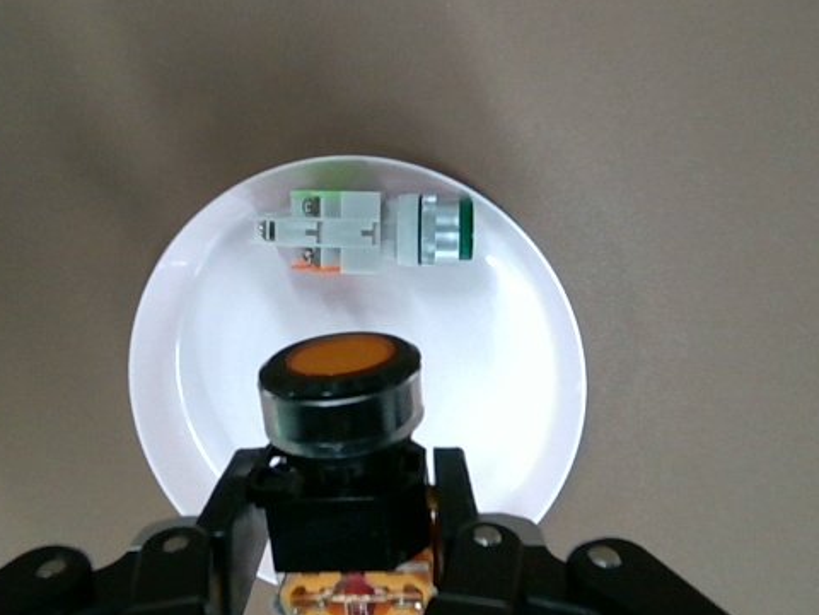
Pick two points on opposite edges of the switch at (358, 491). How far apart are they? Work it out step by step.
True span ≈ 3.4 cm
Edges: (260, 499), (425, 486)
Span in the image = sqrt((425 - 260)^2 + (499 - 486)^2) = 166 px
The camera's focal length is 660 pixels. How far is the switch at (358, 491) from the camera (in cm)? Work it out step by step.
Distance from the camera = focal length * true span / span in the image = 660 * 3.4 / 166 = 13.5 cm
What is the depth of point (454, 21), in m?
0.260
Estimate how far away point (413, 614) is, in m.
0.139
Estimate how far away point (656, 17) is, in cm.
25.3
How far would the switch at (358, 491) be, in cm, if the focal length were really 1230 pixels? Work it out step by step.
Distance from the camera = focal length * true span / span in the image = 1230 * 3.4 / 166 = 25.2 cm
